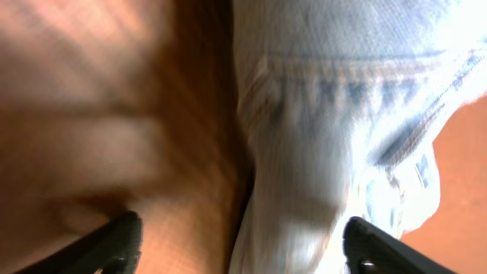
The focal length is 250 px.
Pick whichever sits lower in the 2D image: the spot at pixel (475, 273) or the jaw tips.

the spot at pixel (475, 273)

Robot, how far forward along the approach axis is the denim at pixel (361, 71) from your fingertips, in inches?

1.1 inches

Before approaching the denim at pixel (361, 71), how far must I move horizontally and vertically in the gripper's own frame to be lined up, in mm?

right by 46 millimeters, then up by 53 millimeters

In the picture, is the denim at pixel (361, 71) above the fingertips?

yes

